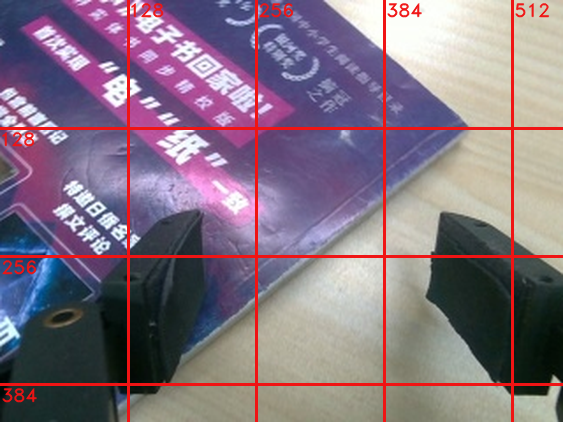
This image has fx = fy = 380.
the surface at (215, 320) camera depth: 4.2 inches
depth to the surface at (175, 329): 2.9 inches
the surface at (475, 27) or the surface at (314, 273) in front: The surface at (314, 273)
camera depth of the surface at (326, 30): 5.8 inches
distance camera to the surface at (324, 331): 4.2 inches
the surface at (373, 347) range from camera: 4.1 inches
